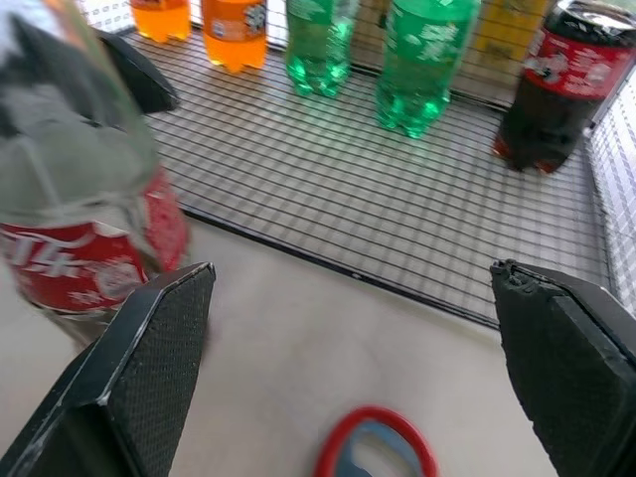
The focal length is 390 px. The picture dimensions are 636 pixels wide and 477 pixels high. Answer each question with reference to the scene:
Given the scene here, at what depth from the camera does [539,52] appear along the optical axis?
9.96 inches

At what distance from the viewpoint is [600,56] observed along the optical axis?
235 mm

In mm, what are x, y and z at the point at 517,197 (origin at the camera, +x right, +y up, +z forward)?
(151, 30, 291)

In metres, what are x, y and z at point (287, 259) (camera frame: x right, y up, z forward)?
(-0.015, -0.013, 0.228)

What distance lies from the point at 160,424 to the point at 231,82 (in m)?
0.34

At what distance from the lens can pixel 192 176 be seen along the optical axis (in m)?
0.27

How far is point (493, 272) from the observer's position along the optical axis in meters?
0.10

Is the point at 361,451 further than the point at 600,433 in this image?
Yes

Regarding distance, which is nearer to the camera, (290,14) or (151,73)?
(151,73)

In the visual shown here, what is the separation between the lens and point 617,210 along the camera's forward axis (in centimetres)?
28.8

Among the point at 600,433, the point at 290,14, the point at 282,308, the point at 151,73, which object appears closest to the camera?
the point at 600,433

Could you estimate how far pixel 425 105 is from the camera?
0.29 m

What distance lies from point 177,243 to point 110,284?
2.5 centimetres

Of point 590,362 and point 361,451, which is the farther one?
point 361,451

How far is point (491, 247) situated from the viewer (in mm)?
252

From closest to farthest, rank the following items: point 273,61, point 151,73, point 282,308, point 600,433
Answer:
point 600,433
point 151,73
point 282,308
point 273,61

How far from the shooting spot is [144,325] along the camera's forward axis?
6.6 centimetres

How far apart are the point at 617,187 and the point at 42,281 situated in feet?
1.22

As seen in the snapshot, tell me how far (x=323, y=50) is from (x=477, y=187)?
0.525 ft

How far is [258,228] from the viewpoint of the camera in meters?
0.24

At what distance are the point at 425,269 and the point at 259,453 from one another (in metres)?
0.13

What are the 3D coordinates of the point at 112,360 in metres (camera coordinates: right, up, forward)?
(-0.031, -0.019, 0.060)

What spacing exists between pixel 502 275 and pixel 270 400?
0.12 meters
